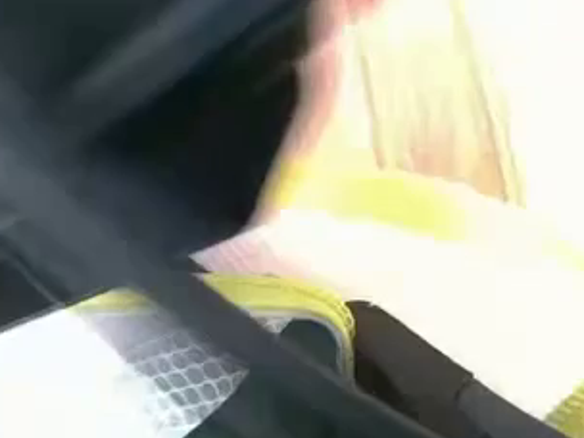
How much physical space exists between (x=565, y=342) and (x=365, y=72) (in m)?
0.127

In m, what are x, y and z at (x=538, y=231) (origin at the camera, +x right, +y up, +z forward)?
(0.092, -0.005, 0.232)

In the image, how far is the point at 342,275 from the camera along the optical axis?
0.244 meters

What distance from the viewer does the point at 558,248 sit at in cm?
23.1

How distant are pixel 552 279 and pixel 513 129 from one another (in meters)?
0.058

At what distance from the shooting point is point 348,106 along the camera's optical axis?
241 mm

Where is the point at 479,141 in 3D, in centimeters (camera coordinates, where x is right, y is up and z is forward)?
(7.0, 2.9, 23.4)

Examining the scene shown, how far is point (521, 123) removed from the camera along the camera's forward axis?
232 mm

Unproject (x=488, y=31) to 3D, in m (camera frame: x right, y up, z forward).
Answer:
(0.073, 0.070, 0.232)

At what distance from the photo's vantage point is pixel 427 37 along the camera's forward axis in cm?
23.6

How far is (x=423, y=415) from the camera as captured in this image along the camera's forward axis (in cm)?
6.6

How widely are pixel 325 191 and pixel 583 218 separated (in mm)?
96

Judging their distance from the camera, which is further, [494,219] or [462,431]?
[494,219]

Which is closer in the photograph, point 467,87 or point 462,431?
point 462,431

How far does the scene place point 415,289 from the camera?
0.240 m

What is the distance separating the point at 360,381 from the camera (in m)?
0.089

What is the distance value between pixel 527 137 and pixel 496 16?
4.7 centimetres

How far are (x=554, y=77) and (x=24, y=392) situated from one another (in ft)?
0.825

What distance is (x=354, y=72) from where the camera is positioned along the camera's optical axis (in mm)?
241

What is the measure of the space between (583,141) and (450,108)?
0.049m
